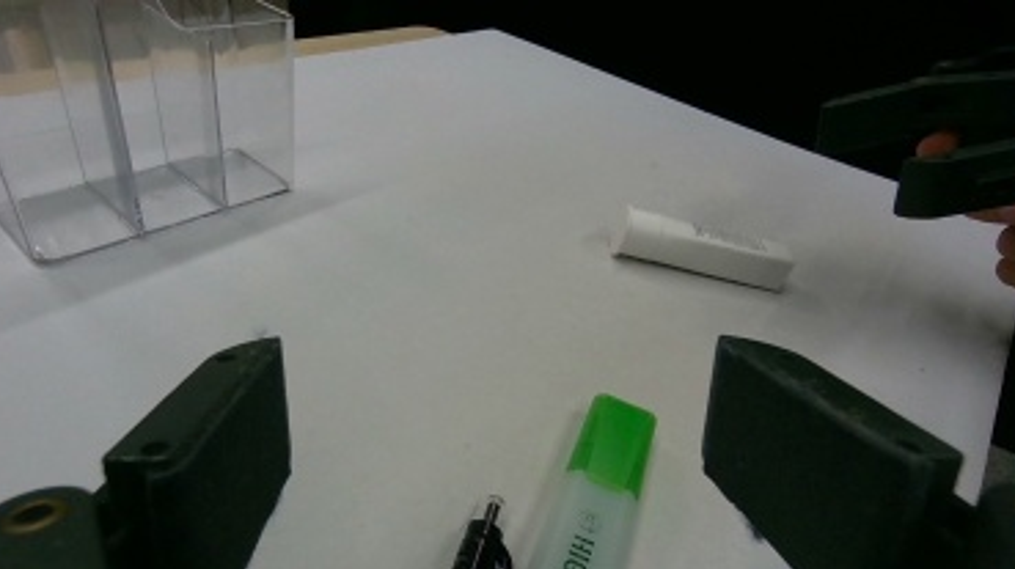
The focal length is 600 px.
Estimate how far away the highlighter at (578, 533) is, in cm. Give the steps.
True size ≈ 2.6 cm
Edge pixels: (539, 524), (627, 546)
Size in the image = √((627 - 539)² + (546 - 524)²) = 91 px
Depth = focal length × true size / size in the image = 600 × 2.6 / 91 = 17.1 cm
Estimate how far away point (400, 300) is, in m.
0.259
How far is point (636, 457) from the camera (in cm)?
19.2
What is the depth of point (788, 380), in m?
0.082
